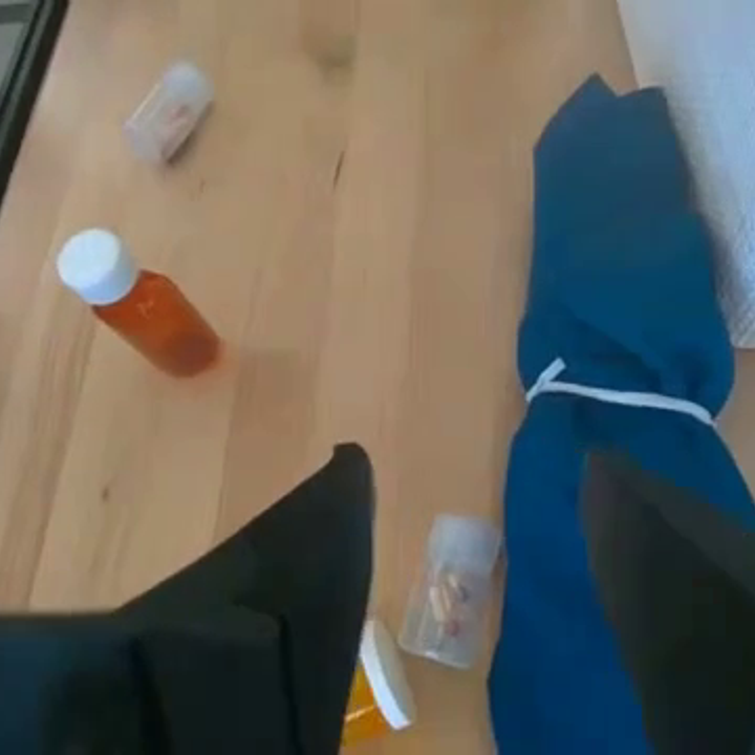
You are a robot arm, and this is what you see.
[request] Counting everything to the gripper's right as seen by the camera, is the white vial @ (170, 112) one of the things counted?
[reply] no
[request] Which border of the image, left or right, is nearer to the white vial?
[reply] left
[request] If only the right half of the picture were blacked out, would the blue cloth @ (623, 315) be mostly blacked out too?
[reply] yes
